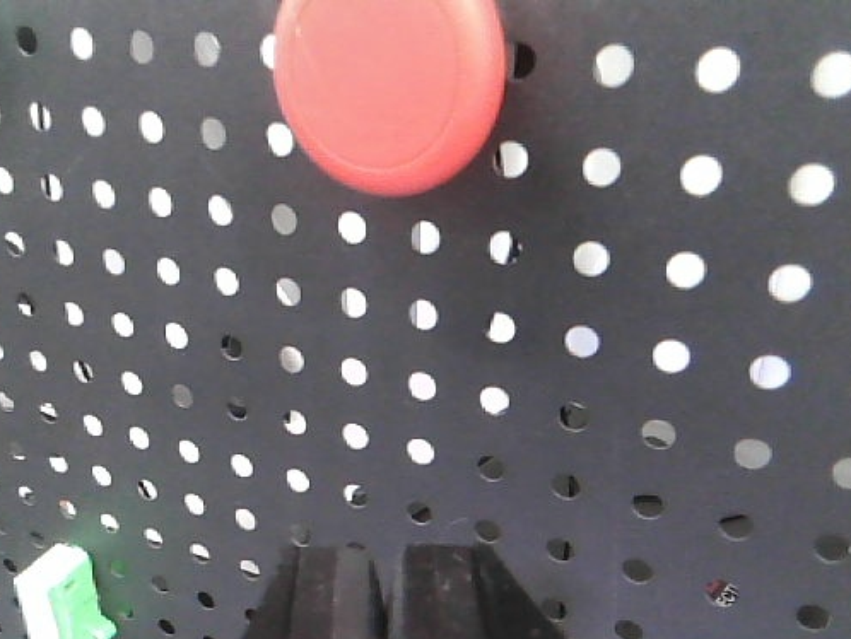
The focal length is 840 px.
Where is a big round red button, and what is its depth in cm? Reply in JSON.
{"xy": [388, 84], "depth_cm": 14.3}
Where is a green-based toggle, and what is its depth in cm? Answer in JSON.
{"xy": [64, 612], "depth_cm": 25.1}
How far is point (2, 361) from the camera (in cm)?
24.7
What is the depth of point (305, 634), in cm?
8.7
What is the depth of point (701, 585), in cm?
17.7
